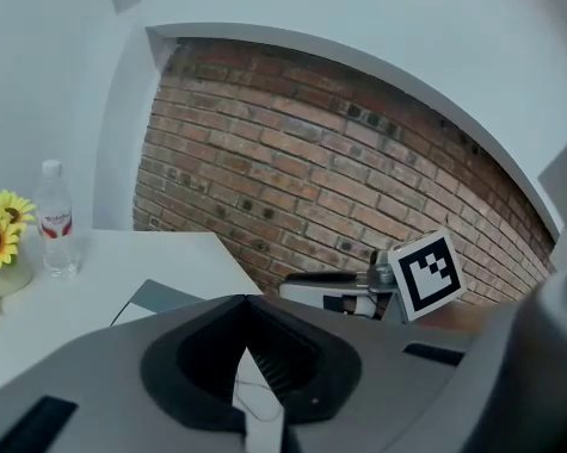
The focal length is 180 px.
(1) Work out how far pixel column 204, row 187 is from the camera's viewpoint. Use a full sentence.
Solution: Relative to the camera, pixel column 204, row 187 sits at a depth of 59.3cm.
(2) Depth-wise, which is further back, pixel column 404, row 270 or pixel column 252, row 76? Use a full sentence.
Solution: Comparing pixel column 404, row 270 with pixel column 252, row 76, the object at greater depth is pixel column 252, row 76.
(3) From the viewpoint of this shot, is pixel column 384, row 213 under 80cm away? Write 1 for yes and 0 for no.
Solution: 1
